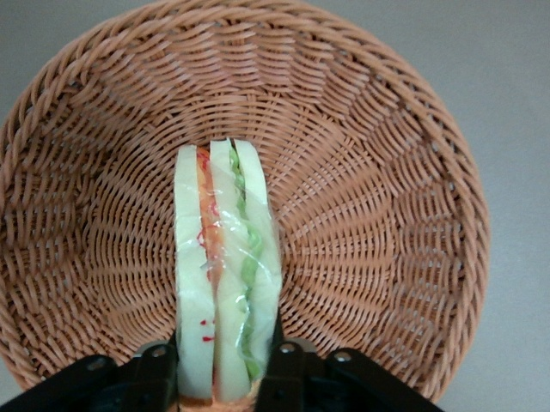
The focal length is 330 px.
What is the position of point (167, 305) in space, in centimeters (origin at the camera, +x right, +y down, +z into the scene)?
(-7.8, 6.7, 23.4)

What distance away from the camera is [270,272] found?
0.144 m

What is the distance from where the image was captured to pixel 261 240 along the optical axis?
5.81 inches

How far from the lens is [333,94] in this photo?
0.669 feet

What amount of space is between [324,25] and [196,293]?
0.147 metres

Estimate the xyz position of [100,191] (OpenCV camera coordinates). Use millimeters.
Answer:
(-122, -13, 229)

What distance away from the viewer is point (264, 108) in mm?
221

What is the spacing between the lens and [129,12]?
172 mm

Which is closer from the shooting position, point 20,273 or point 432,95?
point 432,95

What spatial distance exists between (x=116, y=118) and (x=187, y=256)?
0.405 ft

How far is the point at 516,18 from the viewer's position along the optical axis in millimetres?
220

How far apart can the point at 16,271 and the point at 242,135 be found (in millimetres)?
163

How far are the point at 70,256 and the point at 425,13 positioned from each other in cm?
29.2

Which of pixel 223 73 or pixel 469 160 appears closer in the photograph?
pixel 469 160

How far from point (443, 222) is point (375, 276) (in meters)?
0.059

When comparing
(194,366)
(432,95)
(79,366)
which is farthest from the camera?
(432,95)

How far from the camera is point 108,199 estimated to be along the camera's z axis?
0.228 meters

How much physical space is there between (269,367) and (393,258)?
0.154 metres

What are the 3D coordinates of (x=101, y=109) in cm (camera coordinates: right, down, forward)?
(-10.6, -6.1, 20.1)

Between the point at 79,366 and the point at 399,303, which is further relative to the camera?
the point at 399,303

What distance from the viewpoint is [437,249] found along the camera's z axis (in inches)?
7.97

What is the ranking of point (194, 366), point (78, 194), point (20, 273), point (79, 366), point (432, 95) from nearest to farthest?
point (79, 366)
point (194, 366)
point (432, 95)
point (20, 273)
point (78, 194)

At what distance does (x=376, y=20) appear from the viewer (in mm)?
222
